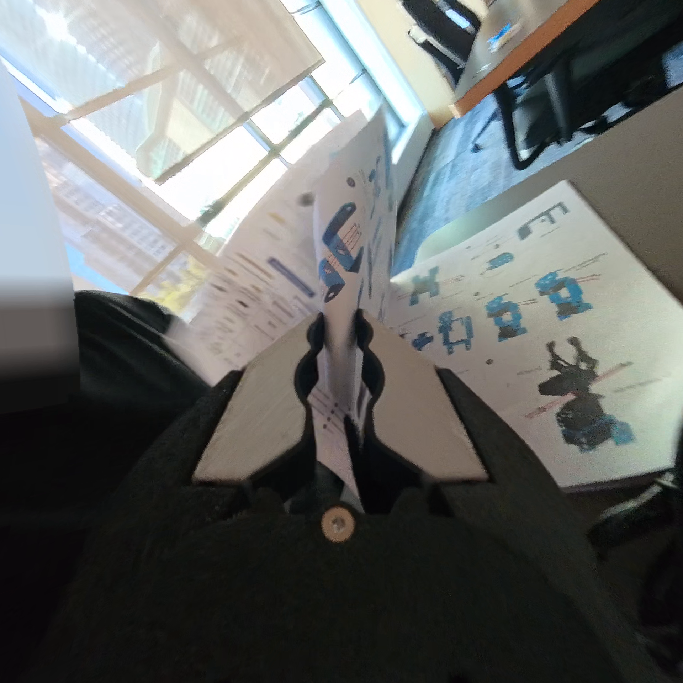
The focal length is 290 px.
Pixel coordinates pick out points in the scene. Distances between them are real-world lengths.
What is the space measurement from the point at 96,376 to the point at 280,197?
263 millimetres

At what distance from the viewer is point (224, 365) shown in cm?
15.6

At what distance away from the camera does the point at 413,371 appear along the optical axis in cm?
9.4

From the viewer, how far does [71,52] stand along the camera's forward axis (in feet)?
4.736

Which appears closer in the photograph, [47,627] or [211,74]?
[47,627]

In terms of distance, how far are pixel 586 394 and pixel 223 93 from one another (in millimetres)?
2612

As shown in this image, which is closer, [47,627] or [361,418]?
[361,418]

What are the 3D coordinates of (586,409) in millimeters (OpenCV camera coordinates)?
(134, 37, 157)

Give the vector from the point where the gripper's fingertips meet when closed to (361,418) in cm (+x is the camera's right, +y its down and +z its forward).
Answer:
(1.3, 6.0, 1.4)

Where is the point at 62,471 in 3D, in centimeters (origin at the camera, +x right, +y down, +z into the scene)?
(-22.9, 10.6, 23.4)

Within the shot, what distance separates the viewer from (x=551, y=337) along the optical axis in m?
0.196

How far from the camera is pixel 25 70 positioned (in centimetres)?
135.0

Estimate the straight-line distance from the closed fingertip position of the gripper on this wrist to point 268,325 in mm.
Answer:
48

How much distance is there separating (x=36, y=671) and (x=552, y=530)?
0.084 meters

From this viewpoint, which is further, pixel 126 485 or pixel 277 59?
pixel 277 59

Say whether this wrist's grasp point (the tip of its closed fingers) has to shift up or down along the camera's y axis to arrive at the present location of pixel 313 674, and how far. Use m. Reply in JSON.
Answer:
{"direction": "down", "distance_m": 0.058}

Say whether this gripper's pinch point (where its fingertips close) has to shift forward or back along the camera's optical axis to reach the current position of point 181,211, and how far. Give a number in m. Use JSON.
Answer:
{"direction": "forward", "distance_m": 1.601}

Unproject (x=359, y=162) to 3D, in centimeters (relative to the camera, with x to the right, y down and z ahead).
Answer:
(1.0, -9.3, 14.9)

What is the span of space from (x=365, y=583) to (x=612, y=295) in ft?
0.751

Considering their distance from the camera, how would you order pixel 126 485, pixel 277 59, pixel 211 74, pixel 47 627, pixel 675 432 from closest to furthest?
pixel 126 485 → pixel 675 432 → pixel 47 627 → pixel 211 74 → pixel 277 59

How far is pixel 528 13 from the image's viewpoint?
622 mm

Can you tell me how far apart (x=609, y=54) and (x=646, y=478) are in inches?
51.61

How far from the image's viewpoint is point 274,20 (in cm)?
235.6

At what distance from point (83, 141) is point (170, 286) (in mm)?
814

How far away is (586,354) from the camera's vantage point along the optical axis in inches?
6.82

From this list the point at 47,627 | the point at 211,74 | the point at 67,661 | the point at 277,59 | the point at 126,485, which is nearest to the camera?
the point at 67,661

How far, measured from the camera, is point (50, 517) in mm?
216
